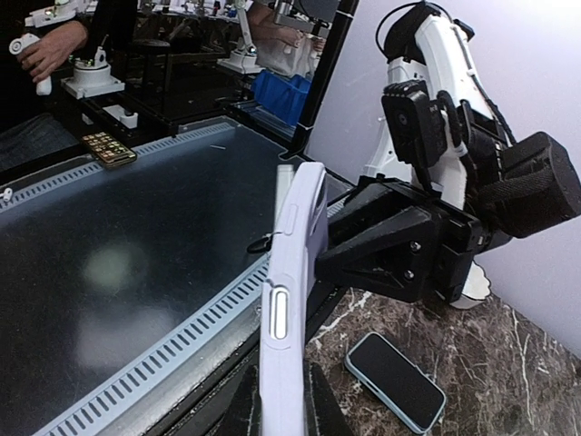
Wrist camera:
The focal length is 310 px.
Is the point at [64, 228] less than 59 centimeters from the camera?
Yes

What distance is the point at [91, 255] from the camera at?
36.7 centimeters

Does the point at [379, 190] or the point at [261, 206] sit farther from the camera?
The point at [261, 206]

How far does the point at [144, 34] lie from the point of view of this shot?
270.1 centimeters

What's the z-distance of the point at [531, 270] from the camera?
54.1 centimeters

Quick one: depth of the point at [351, 64]?
60.9 centimeters

how far is the point at [351, 64] from the point at [261, 206] in real life
36.8 centimeters

